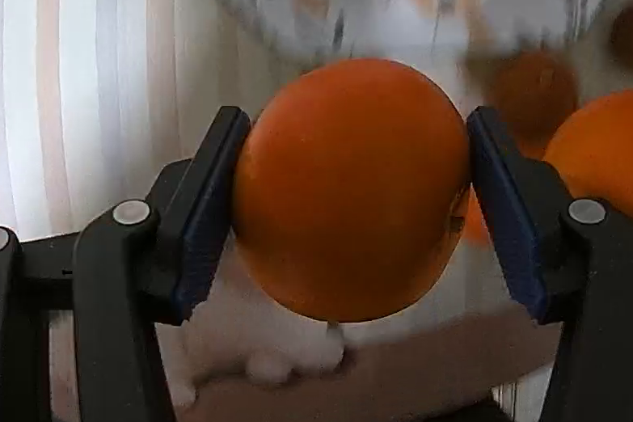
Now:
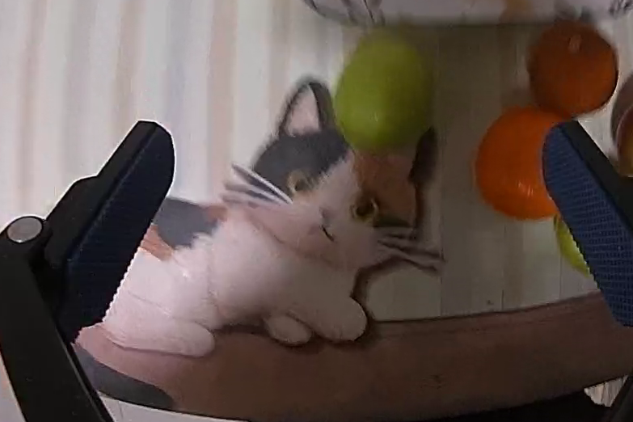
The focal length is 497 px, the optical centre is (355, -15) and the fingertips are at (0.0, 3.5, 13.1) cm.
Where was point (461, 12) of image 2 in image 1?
[425, 40]
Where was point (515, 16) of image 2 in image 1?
[477, 43]
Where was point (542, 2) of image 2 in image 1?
[502, 26]
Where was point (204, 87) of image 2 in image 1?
[146, 136]
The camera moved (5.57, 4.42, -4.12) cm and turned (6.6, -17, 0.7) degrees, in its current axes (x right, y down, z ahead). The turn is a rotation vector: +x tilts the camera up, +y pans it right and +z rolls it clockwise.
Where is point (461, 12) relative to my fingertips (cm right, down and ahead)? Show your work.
In image 1: (425, 40)
Lens distortion: small
Without the rotation = (425, 40) rotated by (-6.6, 17, -0.7) degrees = (592, 106)
Parallax in x = 592 - 461 = 131 px
Pixels from centre = 592 - 355 = 237 px
Depth = (focal length * move right - pixels from centre * move ahead) / parallax = (497 * 5.57 - 237 * (-4.12)) / 131 = (2768.29 - (-976.44)) / 131 = 3744.73 / 131 = 28.6 cm
Right of the camera = (x - centre x) * depth / focal length = (461 - 355) * 28.6 / 497 = 6.1 cm
Down from the camera = (y - centre y) * depth / focal length = (12 - (-15)) * 28.6 / 497 = 1.6 cm
Offset = (right, down, depth) - fingertips = (6.1, 1.6, 28.6) - (0.0, 3.5, 13.1) = (6.1, -1.9, 15.5) cm
Would closing now pinch that exact spot? no
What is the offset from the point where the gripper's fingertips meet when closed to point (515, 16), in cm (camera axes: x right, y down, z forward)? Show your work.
In image 1: (477, 43)
Lens distortion: small
Without the rotation = (477, 43) rotated by (-6.6, 17, -0.7) degrees = (658, 112)
Parallax in x = 658 - 515 = 143 px
Pixels from centre = 658 - 355 = 303 px
Depth = (focal length * move right - pixels from centre * move ahead) / parallax = (497 * 5.57 - 303 * (-4.12)) / 143 = (2768.29 - (-1248.36)) / 143 = 4016.65 / 143 = 28.1 cm
Right of the camera: about 9.4 cm
Down from the camera: about 1.8 cm
Offset = (right, down, depth) - fingertips = (9.4, 1.8, 28.1) - (0.0, 3.5, 13.1) = (9.4, -1.7, 15.0) cm
Would closing now pinch that exact spot? no
